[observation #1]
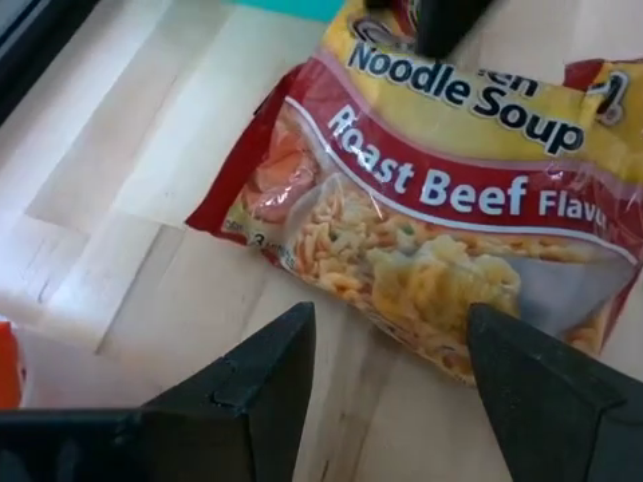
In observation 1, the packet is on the right.
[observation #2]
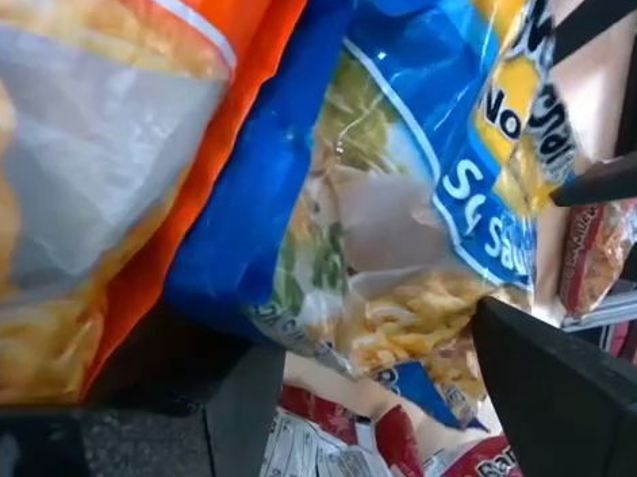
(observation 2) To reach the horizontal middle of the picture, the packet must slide left.
